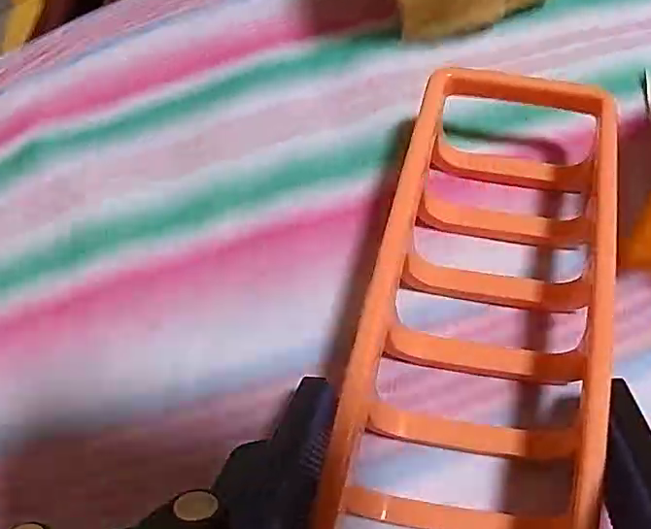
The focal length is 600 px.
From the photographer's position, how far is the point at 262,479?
8.8 centimetres

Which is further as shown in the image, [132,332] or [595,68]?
[595,68]

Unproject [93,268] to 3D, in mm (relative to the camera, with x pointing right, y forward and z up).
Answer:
(-66, 160, -2)

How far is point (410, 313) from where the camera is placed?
0.134 metres

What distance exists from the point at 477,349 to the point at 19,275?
0.434 ft

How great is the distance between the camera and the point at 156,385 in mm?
139

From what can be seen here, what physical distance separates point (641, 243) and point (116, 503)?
0.136 metres

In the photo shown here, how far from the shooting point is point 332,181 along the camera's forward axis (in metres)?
0.161

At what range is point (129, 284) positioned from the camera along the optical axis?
15.5 centimetres

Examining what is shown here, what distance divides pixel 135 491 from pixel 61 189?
9.8 cm

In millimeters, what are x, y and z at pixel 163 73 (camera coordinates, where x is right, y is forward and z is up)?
(-59, 198, 65)

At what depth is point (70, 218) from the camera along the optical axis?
171mm

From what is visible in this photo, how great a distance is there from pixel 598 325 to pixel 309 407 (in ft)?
0.184

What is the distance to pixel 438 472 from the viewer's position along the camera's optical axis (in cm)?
11.8

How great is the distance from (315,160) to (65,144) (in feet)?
0.297

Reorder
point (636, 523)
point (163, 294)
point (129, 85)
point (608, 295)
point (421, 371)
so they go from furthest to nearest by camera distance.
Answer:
point (129, 85) → point (163, 294) → point (421, 371) → point (608, 295) → point (636, 523)

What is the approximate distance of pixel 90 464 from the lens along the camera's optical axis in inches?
5.17

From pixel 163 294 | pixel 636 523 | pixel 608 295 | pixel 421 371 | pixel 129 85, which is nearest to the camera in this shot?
pixel 636 523

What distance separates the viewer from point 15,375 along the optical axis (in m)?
0.146

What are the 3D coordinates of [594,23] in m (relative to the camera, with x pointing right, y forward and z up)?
(0.091, 0.181, 0.085)

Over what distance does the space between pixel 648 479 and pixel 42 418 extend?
0.449ft

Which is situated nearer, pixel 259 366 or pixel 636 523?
pixel 636 523

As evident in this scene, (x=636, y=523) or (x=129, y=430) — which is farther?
(x=129, y=430)
